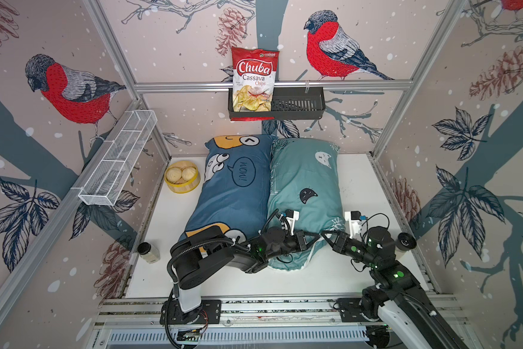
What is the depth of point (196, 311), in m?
0.642
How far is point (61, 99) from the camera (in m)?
0.630
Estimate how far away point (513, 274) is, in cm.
58.6
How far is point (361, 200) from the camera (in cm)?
105.2
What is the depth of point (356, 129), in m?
1.161
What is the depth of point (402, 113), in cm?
103.6
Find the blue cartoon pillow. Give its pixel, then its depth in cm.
(232, 196), 89.2 cm
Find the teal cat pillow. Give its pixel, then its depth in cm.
(304, 177), 91.0 cm
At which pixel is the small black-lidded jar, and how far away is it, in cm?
(147, 251), 79.2 cm
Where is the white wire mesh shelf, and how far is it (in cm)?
(99, 189), 70.6 cm
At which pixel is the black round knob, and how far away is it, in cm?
(405, 241), 78.9 cm
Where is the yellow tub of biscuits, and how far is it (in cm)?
(181, 177), 108.6 cm
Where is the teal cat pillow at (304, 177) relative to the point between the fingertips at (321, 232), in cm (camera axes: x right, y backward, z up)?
-3.1, -13.8, 19.5
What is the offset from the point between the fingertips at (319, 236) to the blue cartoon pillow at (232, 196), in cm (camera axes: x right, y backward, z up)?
-32.3, -11.5, 13.1
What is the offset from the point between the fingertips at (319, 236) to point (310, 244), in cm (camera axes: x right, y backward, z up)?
-3.9, 3.2, -1.6
